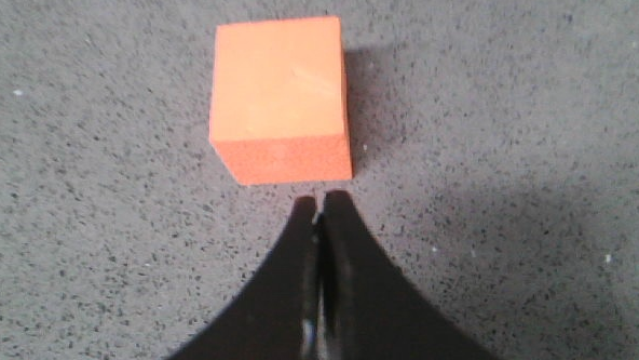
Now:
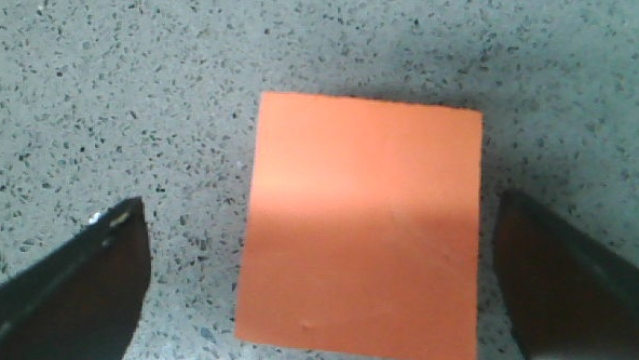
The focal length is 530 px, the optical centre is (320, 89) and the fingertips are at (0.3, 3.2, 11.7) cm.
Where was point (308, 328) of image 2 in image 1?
[250, 130]
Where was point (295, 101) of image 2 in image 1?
[236, 27]
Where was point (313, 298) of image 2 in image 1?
[252, 116]
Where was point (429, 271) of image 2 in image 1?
[315, 93]
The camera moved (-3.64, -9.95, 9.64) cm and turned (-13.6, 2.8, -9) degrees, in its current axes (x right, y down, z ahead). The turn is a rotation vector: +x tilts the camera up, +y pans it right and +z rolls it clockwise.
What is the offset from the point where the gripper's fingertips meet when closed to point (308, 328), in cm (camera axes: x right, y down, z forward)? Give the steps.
Same point in image 1: (250, 130)
Lens distortion: small
Without the rotation = (250, 130) rotated by (13.6, -2.8, 9) degrees = (227, -10)
Disparity in y = -10 - 328 = -338 px
Pixels from centre = -10 - 89 = -99 px
Depth = (focal length · move down - pixels from centre · move ahead) / disparity = (530 · (-9.95) - (-99) · 9.64) / (-338) = (-5273.5 - (-954.36)) / (-338) = -4319.14 / (-338) = 12.8 cm
Right of the camera = (x - centre x) · depth / focal length = (308 - 320) · 12.8 / 530 = -0.3 cm
Down from the camera = (y - centre y) · depth / focal length = (328 - 89) · 12.8 / 530 = 5.8 cm
Offset = (right, down, depth) - fingertips = (-0.3, 5.8, 12.8) - (0.3, 3.2, 11.7) = (-0.6, 2.6, 1.1) cm
Would closing now pinch that exact spot? no
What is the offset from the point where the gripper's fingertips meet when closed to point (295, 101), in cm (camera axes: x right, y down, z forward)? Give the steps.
Same point in image 1: (236, 27)
Lens distortion: small
Without the rotation = (236, 27) rotated by (13.6, -2.8, 9) degrees = (225, -123)
Disparity in y = -123 - 101 = -224 px
Pixels from centre = -123 - 89 = -212 px
Depth = (focal length · move down - pixels from centre · move ahead) / disparity = (530 · (-9.95) - (-212) · 9.64) / (-224) = (-5273.5 - (-2043.68)) / (-224) = -3229.82 / (-224) = 14.4 cm
Right of the camera = (x - centre x) · depth / focal length = (295 - 320) · 14.4 / 530 = -0.7 cm
Down from the camera = (y - centre y) · depth / focal length = (101 - 89) · 14.4 / 530 = 0.3 cm
Offset = (right, down, depth) - fingertips = (-0.7, 0.3, 14.4) - (0.3, 3.2, 11.7) = (-1.0, -2.9, 2.7) cm
Would closing now pinch that exact spot? no
